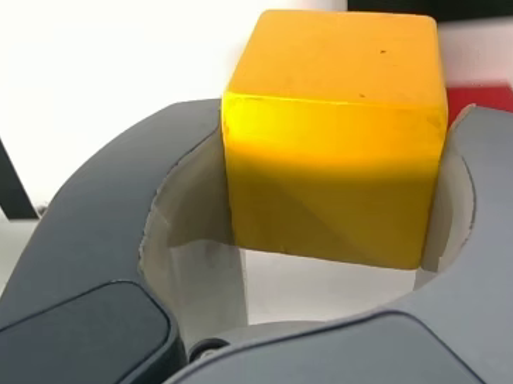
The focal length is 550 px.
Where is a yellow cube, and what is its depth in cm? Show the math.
Position in the image: (337, 112)
Opposite edges: (223, 129), (443, 144)
Size in pixels = sqrt((443 - 223)^2 + (144 - 129)^2) = 221 px
Actual size ≈ 3.9 cm
Depth = focal length * actual size / size in pixels = 550 * 3.9 / 221 = 9.7 cm
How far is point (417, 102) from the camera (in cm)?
9.4
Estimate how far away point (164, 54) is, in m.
0.232
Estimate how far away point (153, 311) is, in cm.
7.1
